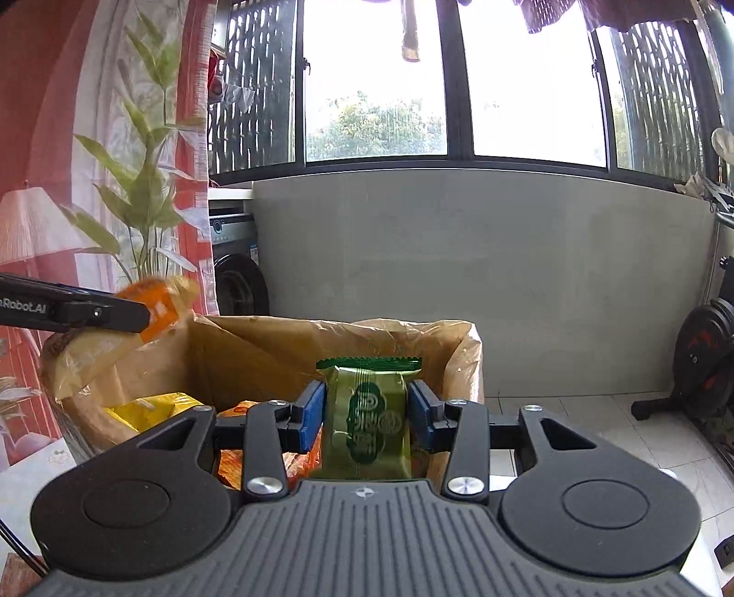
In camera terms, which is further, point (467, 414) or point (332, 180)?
point (332, 180)

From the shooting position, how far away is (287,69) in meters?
1.437

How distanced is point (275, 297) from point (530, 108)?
1.483 meters

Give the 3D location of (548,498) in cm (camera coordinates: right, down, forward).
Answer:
(3.4, 3.6, 4.9)

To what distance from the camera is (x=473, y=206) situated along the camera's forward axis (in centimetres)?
127.3

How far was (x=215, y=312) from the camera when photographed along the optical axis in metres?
0.842

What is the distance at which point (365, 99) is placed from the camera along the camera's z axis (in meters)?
1.379

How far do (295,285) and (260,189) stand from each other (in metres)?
0.473

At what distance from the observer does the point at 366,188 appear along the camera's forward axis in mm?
1351

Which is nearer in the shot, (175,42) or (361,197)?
(175,42)

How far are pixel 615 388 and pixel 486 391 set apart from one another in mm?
679

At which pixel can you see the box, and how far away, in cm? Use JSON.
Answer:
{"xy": [257, 358], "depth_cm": 31.9}

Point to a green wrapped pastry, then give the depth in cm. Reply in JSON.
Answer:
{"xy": [366, 420], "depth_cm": 11.8}

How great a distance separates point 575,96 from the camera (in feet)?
3.776

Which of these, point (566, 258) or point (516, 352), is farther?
point (516, 352)

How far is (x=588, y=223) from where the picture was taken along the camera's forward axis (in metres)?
1.175

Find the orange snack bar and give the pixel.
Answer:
[161, 310]

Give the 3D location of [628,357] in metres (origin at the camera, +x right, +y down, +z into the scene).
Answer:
(1.243, 0.253, 1.256)

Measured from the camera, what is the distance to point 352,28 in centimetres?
126.4

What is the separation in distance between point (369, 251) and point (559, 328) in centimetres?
88.8
